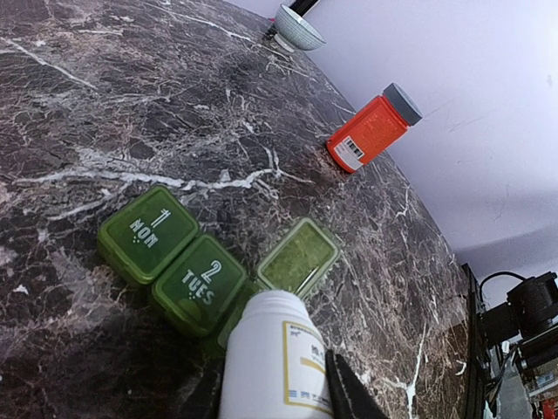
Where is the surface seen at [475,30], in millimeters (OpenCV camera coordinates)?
(423, -374, 439)

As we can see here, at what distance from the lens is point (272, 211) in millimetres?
208

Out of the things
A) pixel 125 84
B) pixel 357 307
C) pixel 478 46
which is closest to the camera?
pixel 125 84

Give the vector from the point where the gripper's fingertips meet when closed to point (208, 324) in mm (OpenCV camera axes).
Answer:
(-26, -12, 13)

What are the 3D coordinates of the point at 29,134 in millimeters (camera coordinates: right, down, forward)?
(-121, -38, 112)

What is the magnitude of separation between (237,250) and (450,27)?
643 millimetres

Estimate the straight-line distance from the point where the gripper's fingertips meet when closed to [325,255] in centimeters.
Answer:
6.9

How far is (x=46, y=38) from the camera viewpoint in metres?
0.145

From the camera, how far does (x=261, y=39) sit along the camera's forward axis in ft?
1.436

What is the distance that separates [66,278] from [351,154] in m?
0.294

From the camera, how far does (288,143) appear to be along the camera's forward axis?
0.282 metres

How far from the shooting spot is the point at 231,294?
12.0 cm

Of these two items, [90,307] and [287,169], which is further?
[287,169]

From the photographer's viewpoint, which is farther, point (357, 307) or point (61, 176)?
point (357, 307)

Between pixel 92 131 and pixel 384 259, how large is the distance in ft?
0.897

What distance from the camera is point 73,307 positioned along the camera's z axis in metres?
0.094

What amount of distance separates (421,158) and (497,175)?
175 millimetres

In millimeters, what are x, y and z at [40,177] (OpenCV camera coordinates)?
(-106, -15, 108)

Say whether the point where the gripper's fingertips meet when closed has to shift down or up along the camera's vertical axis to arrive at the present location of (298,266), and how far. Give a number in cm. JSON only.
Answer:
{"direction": "up", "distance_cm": 2.7}

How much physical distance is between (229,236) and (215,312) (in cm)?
6.4

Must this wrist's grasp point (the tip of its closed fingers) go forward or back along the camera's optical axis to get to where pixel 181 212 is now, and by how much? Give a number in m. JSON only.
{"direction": "forward", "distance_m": 0.032}

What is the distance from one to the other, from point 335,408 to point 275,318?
34 millimetres

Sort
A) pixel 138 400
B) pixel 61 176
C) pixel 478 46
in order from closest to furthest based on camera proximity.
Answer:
pixel 138 400 → pixel 61 176 → pixel 478 46

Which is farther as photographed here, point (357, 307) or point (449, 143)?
point (449, 143)

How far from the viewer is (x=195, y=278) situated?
0.367 ft

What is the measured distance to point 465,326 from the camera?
36.6cm

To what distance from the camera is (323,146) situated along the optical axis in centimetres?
33.8
